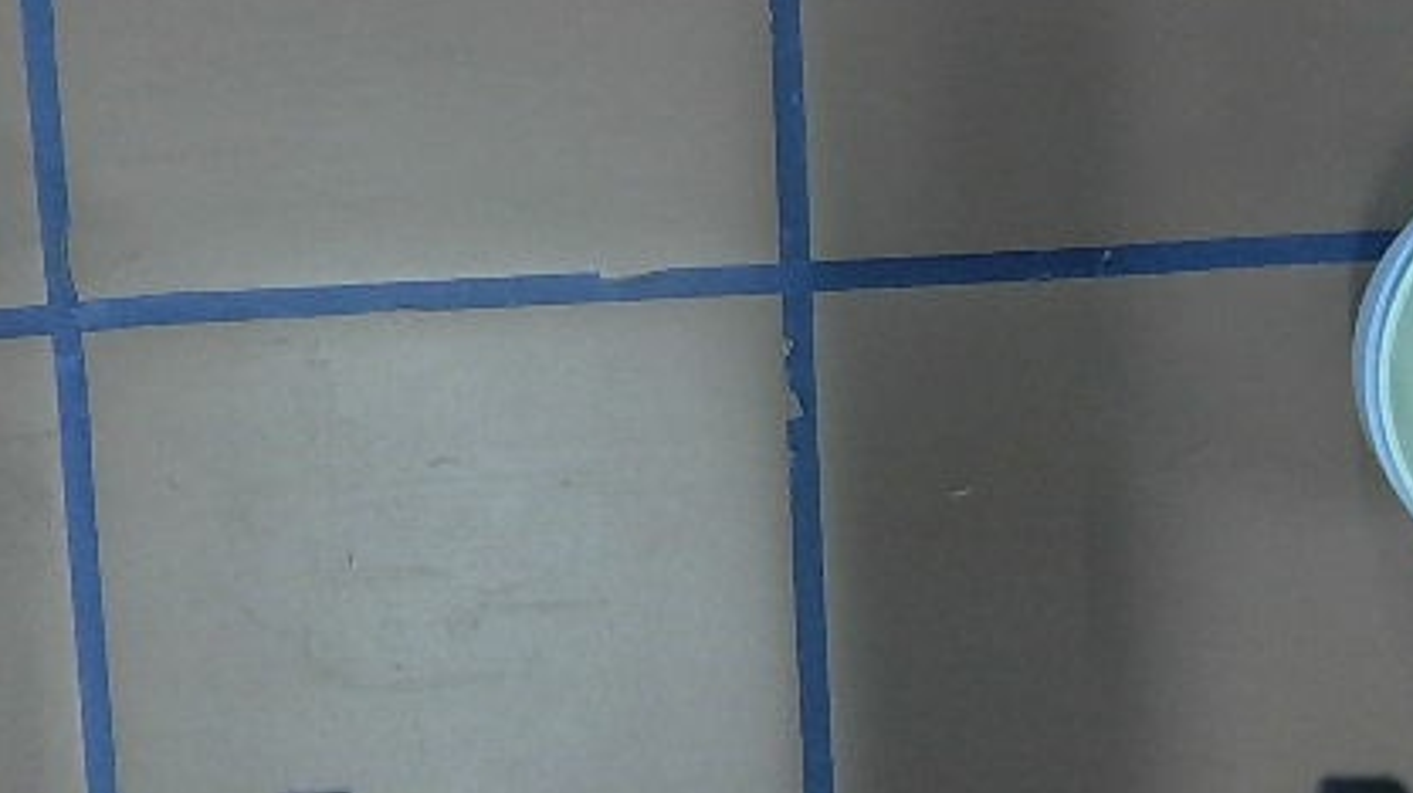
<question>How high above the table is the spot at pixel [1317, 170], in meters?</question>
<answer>0.000 m</answer>
